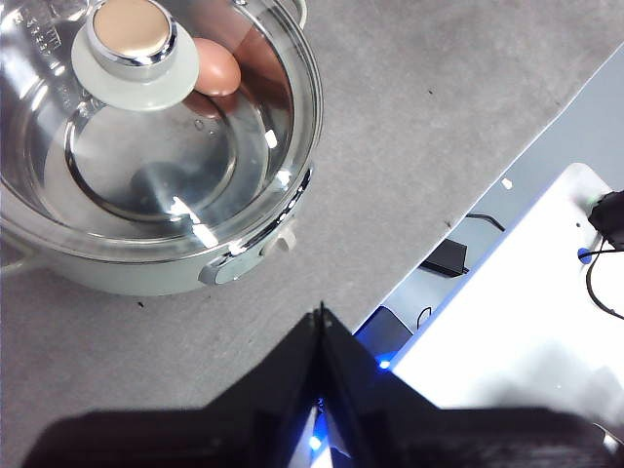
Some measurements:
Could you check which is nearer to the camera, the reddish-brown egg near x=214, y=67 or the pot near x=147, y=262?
The pot.

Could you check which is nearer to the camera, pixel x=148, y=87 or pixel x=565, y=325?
Pixel x=148, y=87.

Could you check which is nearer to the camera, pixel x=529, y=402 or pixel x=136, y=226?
Pixel x=136, y=226.

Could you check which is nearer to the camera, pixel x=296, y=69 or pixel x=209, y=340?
Pixel x=296, y=69.

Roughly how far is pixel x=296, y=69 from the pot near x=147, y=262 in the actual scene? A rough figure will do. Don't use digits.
Eighteen centimetres.

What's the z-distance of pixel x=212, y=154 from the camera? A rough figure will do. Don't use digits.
Forty centimetres.

